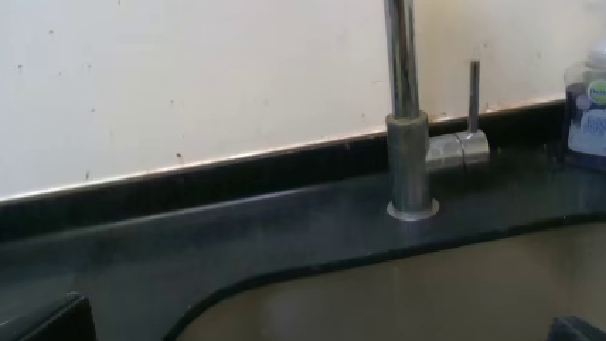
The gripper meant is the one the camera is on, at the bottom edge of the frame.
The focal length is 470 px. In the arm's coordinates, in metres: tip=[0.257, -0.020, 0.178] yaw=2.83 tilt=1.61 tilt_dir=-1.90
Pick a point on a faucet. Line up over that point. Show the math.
Faucet: at (398, 50)
Going straight down, the gripper lands: below the image
Gap right in the image ≈ 0.061 m
Gap up in the image ≈ 0.330 m
Image right, in the arm's axes = (cos(yaw), sin(yaw)) = (cos(2.83), sin(2.83)) = (-0.952, 0.307)
Image up, in the arm's axes = (-sin(yaw), cos(yaw)) = (-0.307, -0.952)
Move = gap right × image right + gap up × image up = 0.061 × (-0.952, 0.307) + 0.330 × (-0.307, -0.952) = (-0.159, -0.295) m
New position = tip + move = (0.257, -0.020) + (-0.159, -0.295) = (0.098, -0.315) m
Distance to move = √((-0.159)² + (-0.295)²) = 0.335 m
Lined up before moving (within 0.02 m)? 0.335 ≥ 0.02, so no
